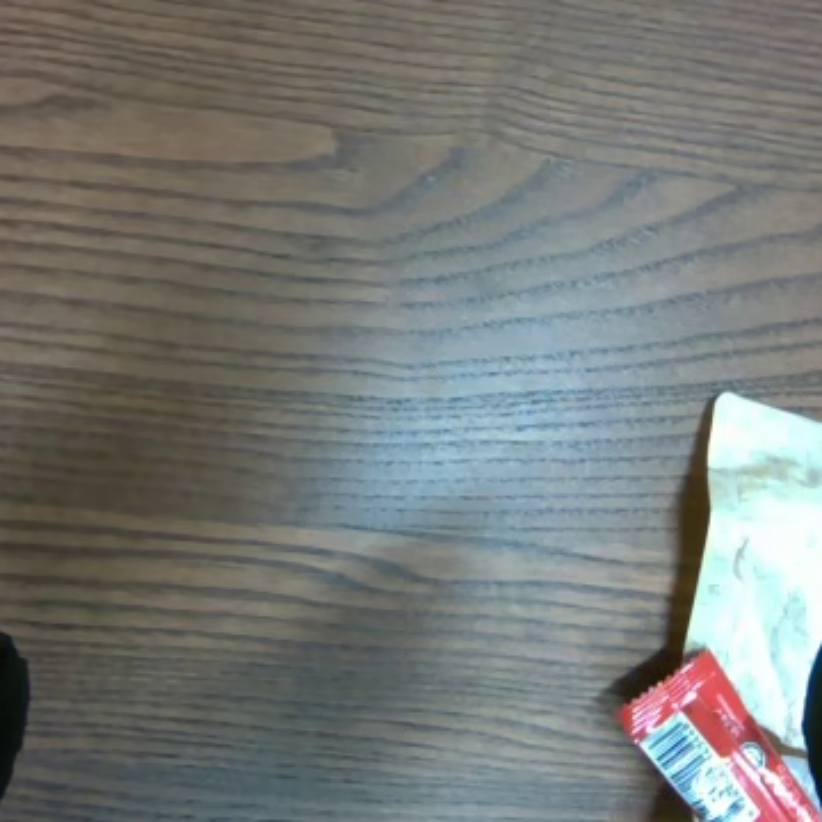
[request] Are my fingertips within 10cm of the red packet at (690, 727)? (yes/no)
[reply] no
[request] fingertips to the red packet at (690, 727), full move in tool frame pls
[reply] right: 8.2cm, down: 10.2cm and forward: 8.0cm
